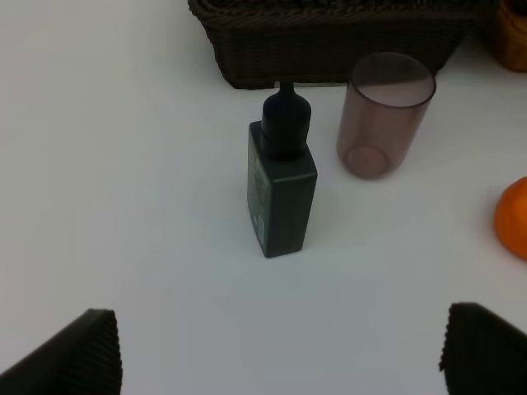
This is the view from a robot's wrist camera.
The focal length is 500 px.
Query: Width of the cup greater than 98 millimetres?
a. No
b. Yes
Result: a
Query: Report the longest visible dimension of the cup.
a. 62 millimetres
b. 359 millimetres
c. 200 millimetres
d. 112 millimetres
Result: d
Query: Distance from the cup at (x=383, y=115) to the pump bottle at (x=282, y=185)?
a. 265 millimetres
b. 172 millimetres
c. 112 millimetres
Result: c
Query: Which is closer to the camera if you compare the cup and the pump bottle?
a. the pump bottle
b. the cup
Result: a
